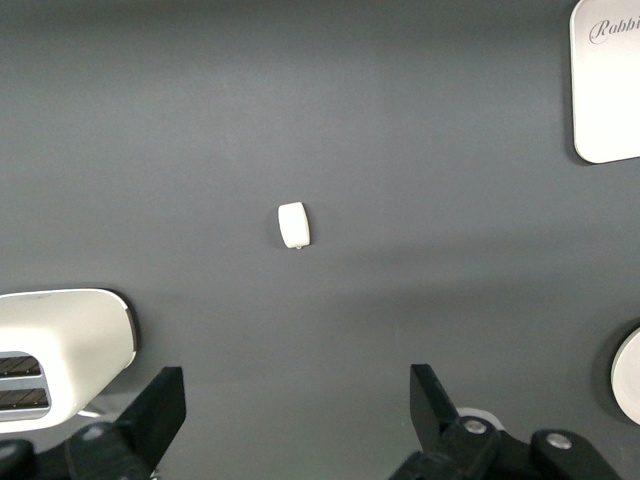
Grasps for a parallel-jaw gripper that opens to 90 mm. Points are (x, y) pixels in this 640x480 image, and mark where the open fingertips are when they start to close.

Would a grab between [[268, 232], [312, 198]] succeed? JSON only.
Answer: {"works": true}

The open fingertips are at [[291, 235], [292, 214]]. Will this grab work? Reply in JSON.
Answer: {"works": false, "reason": "too_narrow"}

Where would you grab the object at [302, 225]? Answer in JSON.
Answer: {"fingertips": [[274, 228], [314, 221]]}

